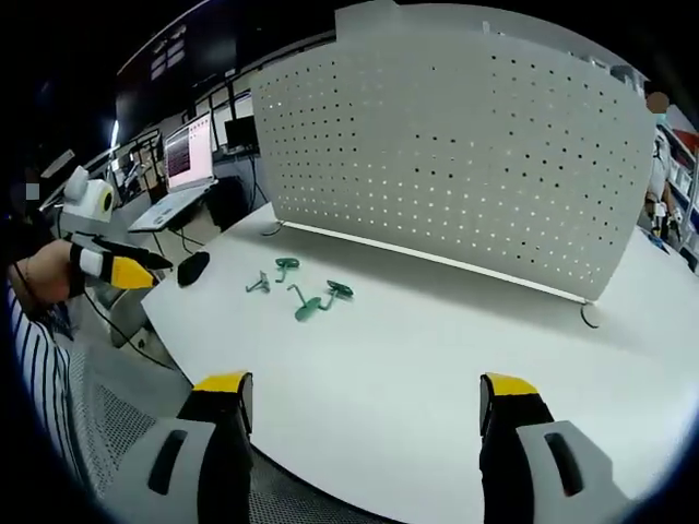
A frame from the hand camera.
1. distance pixel column 377, row 282 and pixel column 270, row 271
(1) 385 mm
(2) 196 mm
2
2. camera to pixel column 270, row 271 distance pls
(1) 791 mm
(2) 397 mm
2
3. How far away from the viewer does pixel column 489, row 219 sit?
(1) 207 mm
(2) 432 mm
(3) 144 mm
(4) 299 mm
4
4. Could you tell me how far apart pixel column 367, row 278 and pixel column 489, row 219 really are?
(1) 210 mm
(2) 407 mm
(3) 1526 mm
(4) 788 mm
1
